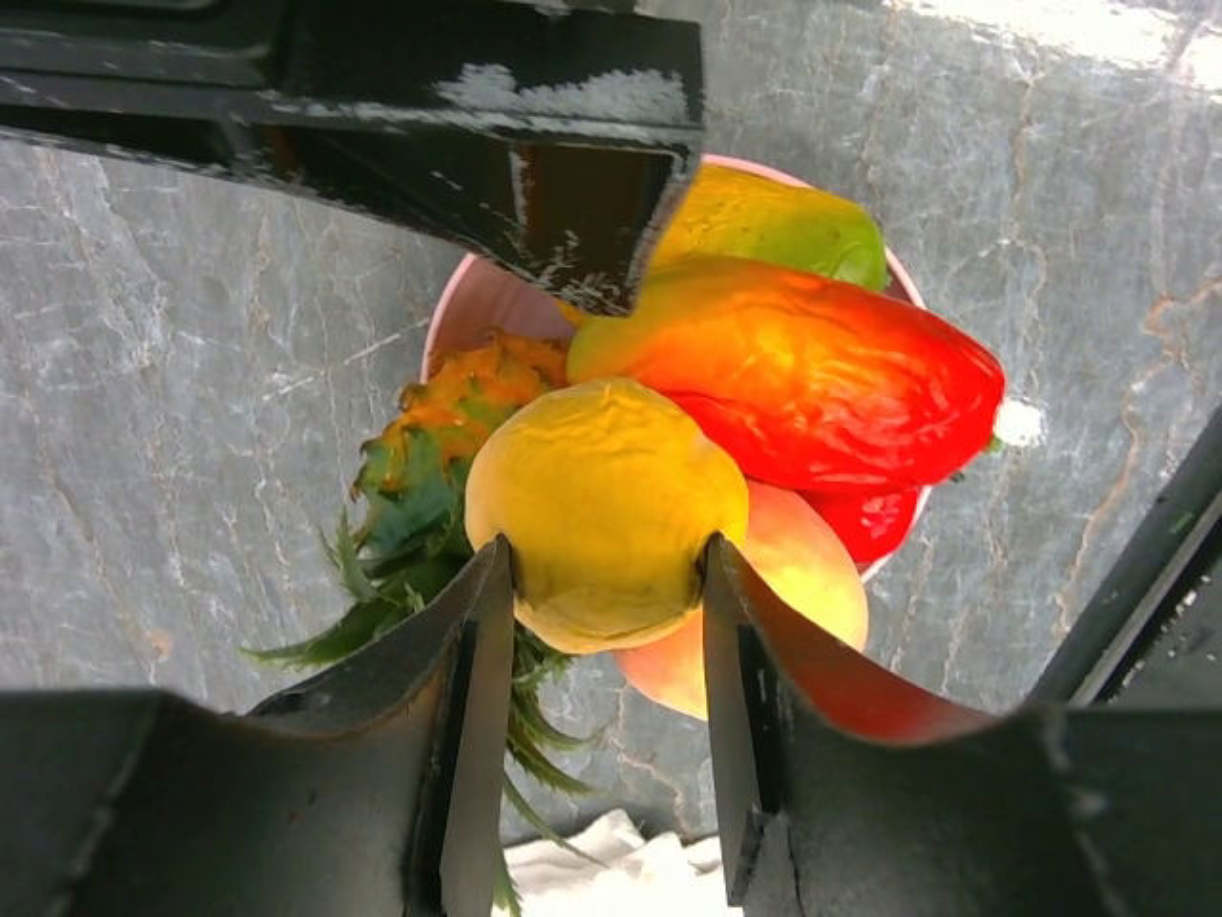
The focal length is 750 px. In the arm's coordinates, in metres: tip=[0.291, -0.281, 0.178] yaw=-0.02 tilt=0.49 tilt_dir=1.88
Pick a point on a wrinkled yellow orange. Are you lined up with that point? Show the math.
Wrinkled yellow orange: pixel (604, 486)
Spot straight below the gripper: (613, 555)
Offset right in the image ≈ -0.001 m
Offset up in the image ≈ 0.016 m
Image right, in the arm's axes = (cos(yaw), sin(yaw)) = (cos(-0.02), sin(-0.02)) = (1.000, -0.020)
Image up, in the arm's axes = (-sin(yaw), cos(yaw)) = (0.020, 1.000)
Move = offset right * image right + offset up * image up = -0.001 * (1.000, -0.020) + 0.016 * (0.020, 1.000) = (-0.001, 0.016) m
Goal = tip + move = (0.291, -0.281) + (-0.001, 0.016) = (0.290, -0.265) m
Distance to move = sqrt((-0.001)^2 + 0.016^2) = 0.016 m
Lined up (within 0.02 m)? 0.016 < 0.02, so yes
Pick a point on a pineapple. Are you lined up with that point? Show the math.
Pineapple: pixel (409, 545)
Spot straight below the gripper: (613, 555)
Offset right in the image ≈ -0.068 m
Offset up in the image ≈ -0.030 m
Image right, in the arm's axes = (cos(yaw), sin(yaw)) = (cos(-0.02), sin(-0.02)) = (1.000, -0.020)
Image up, in the arm's axes = (-sin(yaw), cos(yaw)) = (0.020, 1.000)
Move = offset right * image right + offset up * image up = -0.068 * (1.000, -0.020) + (-0.030) * (0.020, 1.000) = (-0.069, -0.029) m
Goal = tip + move = (0.291, -0.281) + (-0.069, -0.029) = (0.222, -0.310) m
Distance to move = sqrt((-0.069)^2 + (-0.029)^2) = 0.075 m
Lined up (within 0.02 m)? 0.075 >= 0.02, so no
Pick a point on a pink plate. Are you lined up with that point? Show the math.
Pink plate: pixel (485, 297)
Spot straight below the gripper: (613, 555)
Offset right in the image ≈ -0.075 m
Offset up in the image ≈ 0.020 m
Image right, in the arm's axes = (cos(yaw), sin(yaw)) = (cos(-0.02), sin(-0.02)) = (1.000, -0.020)
Image up, in the arm's axes = (-sin(yaw), cos(yaw)) = (0.020, 1.000)
Move = offset right * image right + offset up * image up = -0.075 * (1.000, -0.020) + 0.020 * (0.020, 1.000) = (-0.075, 0.022) m
Goal = tip + move = (0.291, -0.281) + (-0.075, 0.022) = (0.216, -0.259) m
Distance to move = sqrt((-0.075)^2 + 0.022^2) = 0.078 m
Lined up (within 0.02 m)? 0.078 >= 0.02, so no
